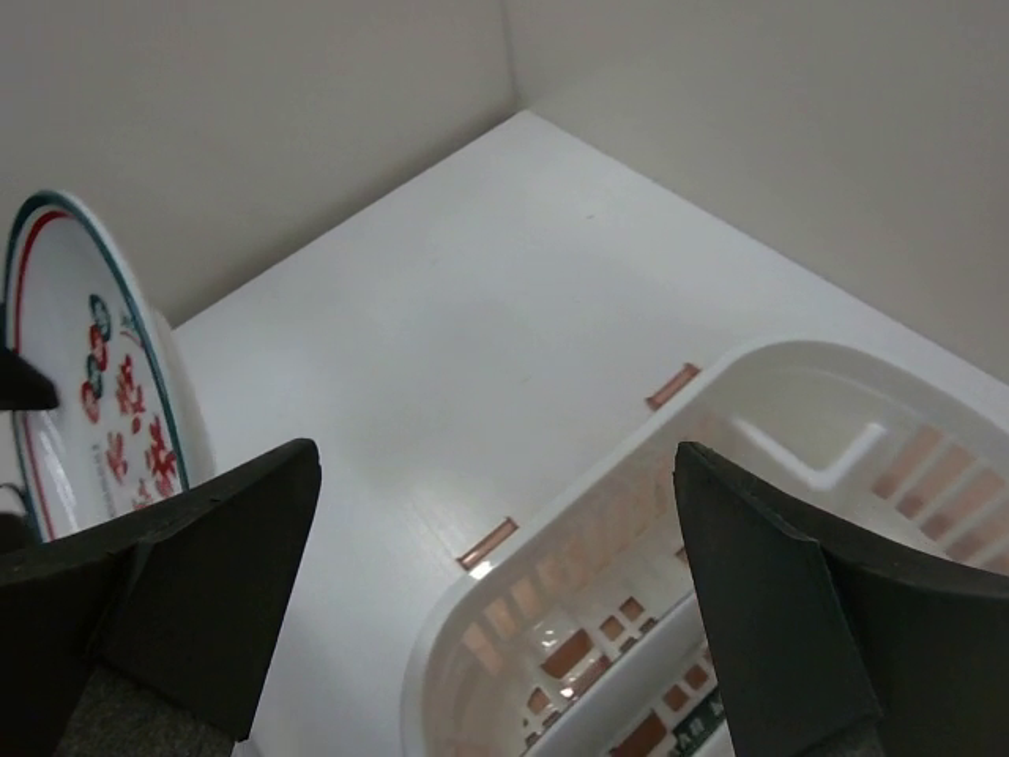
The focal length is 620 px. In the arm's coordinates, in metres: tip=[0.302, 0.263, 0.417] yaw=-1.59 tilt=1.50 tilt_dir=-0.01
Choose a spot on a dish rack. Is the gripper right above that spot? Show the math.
Dish rack: pixel (569, 650)
Going straight down, the gripper lands at: (584, 706)
Gap right in the image ≈ -0.008 m
Gap up in the image ≈ 0.032 m
Image right, in the arm's axes = (cos(yaw), sin(yaw)) = (cos(-1.59), sin(-1.59)) = (-0.019, -1.000)
Image up, in the arm's axes = (-sin(yaw), cos(yaw)) = (1.000, -0.019)
Move = gap right × image right + gap up × image up = -0.008 × (-0.019, -1.000) + 0.032 × (1.000, -0.019) = (0.032, 0.007) m
Target = tip + move = (0.302, 0.263) + (0.032, 0.007) = (0.334, 0.270) m
Length of the move = √(0.032² + 0.007²) = 0.033 m
Lined up (within 0.02 m)? 0.033 ≥ 0.02, so no
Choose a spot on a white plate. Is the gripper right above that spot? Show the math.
White plate: pixel (120, 445)
Going straight down, the gripper lands at: (584, 706)
Gap right in the image ≈ -0.160 m
Gap up in the image ≈ 0.045 m
Image right, in the arm's axes = (cos(yaw), sin(yaw)) = (cos(-1.59), sin(-1.59)) = (-0.019, -1.000)
Image up, in the arm's axes = (-sin(yaw), cos(yaw)) = (1.000, -0.019)
Move = gap right × image right + gap up × image up = -0.160 × (-0.019, -1.000) + 0.045 × (1.000, -0.019) = (0.048, 0.159) m
Target = tip + move = (0.302, 0.263) + (0.048, 0.159) = (0.350, 0.422) m
Length of the move = √(0.048² + 0.159²) = 0.166 m
Lined up (within 0.02 m)? 0.166 ≥ 0.02, so no
